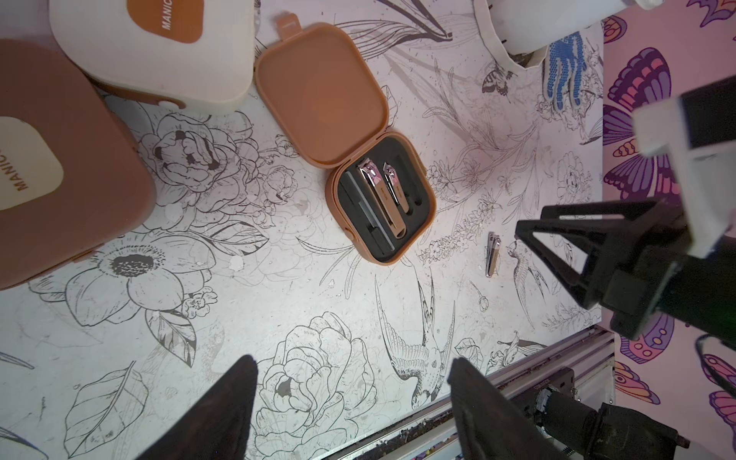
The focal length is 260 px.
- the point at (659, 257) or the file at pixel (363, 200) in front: the point at (659, 257)
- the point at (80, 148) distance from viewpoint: 14.8 centimeters
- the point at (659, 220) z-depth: 17.9 centimeters
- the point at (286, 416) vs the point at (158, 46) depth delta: 6.5 centimeters
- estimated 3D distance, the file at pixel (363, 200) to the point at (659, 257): 20.6 centimeters
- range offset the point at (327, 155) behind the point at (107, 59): 9.2 centimeters
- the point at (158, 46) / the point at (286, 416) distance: 28.5 centimeters
